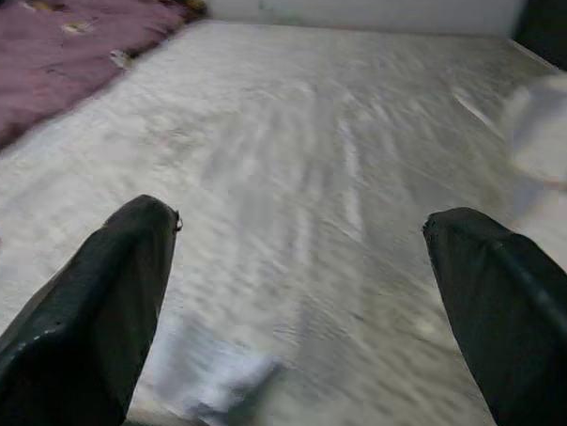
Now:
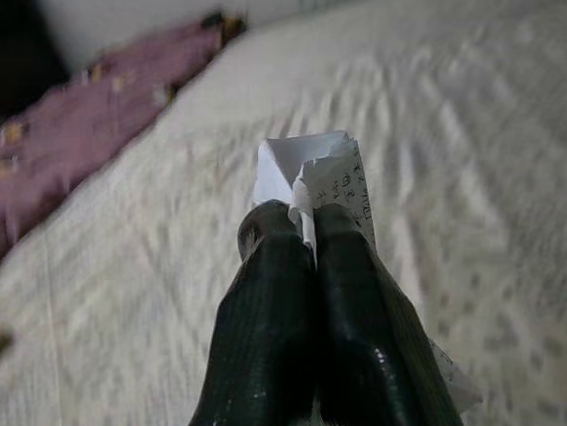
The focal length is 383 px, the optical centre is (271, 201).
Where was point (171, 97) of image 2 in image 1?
[128, 62]
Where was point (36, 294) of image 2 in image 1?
[10, 210]
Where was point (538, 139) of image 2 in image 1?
[397, 183]
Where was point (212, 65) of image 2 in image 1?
[170, 42]
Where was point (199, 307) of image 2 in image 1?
hidden
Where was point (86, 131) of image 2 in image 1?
[41, 71]
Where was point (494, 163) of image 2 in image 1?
[369, 191]
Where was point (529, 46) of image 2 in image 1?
[414, 117]
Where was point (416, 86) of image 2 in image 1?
[336, 122]
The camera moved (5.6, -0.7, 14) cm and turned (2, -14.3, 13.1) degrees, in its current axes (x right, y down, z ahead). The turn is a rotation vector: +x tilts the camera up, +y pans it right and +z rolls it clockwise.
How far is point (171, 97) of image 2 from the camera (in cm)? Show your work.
In image 1: (128, 62)
Lens distortion: small
With the camera's turn undone = (128, 62) rotated by (-2, 14.3, -13.1) degrees = (206, 108)
Parallax in x = 206 - 171 = 35 px
Pixels from centre = 206 - 271 = -65 px
Depth = (focal length × move right - pixels from centre × move ahead) / parallax = (383 × 5.6 - (-65) × 14) / 35 = (2144.8 - (-910)) / 35 = 3054.8 / 35 = 87.3 cm
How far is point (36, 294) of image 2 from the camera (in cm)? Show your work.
In image 1: (10, 210)
Lens distortion: small
With the camera's turn undone = (10, 210) rotated by (-2, 14.3, -13.1) degrees = (139, 264)
Parallax in x = 139 - 36 = 103 px
Pixels from centre = 139 - 271 = -132 px
Depth = (focal length × move right - pixels from centre × move ahead) / parallax = (383 × 5.6 - (-132) × 14) / 103 = (2144.8 - (-1848)) / 103 = 3992.8 / 103 = 38.8 cm
